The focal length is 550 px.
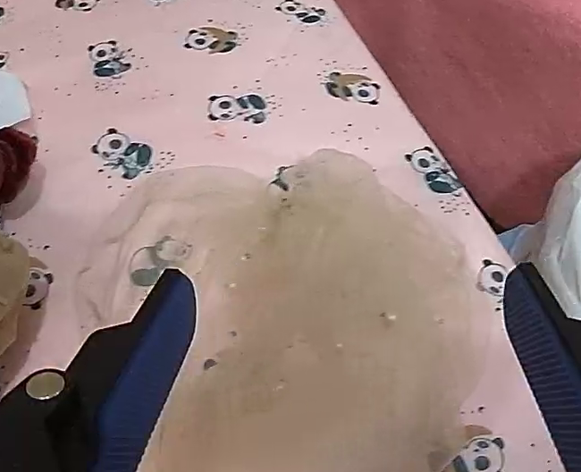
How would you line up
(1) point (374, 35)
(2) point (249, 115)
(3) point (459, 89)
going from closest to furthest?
(2) point (249, 115)
(3) point (459, 89)
(1) point (374, 35)

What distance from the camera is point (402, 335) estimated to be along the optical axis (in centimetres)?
20.4

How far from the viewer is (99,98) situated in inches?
12.34

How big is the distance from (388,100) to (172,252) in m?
0.169

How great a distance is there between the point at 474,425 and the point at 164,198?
18.7 centimetres

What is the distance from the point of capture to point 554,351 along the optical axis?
87mm

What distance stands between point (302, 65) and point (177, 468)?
25.6cm

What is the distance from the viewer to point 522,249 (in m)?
0.333

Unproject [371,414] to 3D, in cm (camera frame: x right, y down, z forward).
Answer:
(3.3, 7.9, 23.0)

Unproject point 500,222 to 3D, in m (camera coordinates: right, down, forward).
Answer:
(0.206, -0.009, 0.518)

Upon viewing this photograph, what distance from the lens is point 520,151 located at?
0.463 meters

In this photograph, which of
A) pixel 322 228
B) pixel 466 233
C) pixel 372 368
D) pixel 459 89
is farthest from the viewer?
pixel 459 89

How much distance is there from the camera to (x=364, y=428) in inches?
8.86

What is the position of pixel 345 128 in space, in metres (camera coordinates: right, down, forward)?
(0.032, -0.064, 0.320)

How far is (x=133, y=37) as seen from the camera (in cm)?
34.7

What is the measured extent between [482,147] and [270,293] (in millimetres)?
343

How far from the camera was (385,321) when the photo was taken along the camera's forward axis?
20.7 centimetres

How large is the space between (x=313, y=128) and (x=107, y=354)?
0.809 ft

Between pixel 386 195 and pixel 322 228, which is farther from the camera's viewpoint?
pixel 386 195

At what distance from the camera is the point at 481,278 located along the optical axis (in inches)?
10.65

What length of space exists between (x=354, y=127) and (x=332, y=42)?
84 millimetres

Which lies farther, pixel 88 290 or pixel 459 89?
pixel 459 89

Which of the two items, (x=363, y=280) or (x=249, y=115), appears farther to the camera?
(x=249, y=115)
